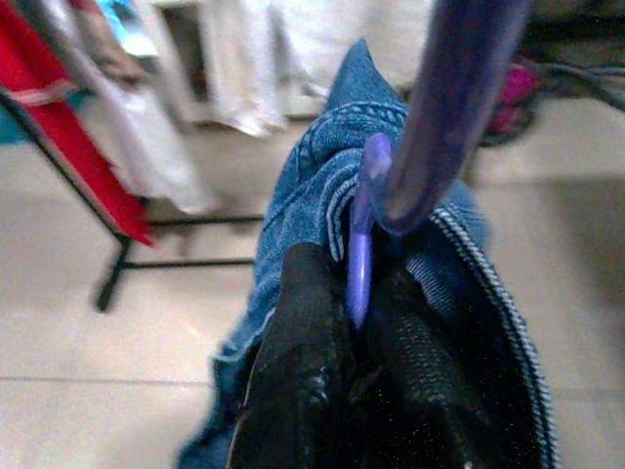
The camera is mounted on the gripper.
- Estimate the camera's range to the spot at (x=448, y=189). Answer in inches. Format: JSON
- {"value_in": 2.5}
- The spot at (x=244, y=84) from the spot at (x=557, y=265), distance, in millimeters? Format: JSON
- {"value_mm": 822}
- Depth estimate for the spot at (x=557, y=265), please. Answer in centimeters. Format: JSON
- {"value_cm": 94.3}
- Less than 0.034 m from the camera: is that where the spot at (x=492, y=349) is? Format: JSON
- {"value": false}
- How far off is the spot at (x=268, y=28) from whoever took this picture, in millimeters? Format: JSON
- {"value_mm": 571}
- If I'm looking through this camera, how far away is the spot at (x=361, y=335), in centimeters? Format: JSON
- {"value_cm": 6.9}
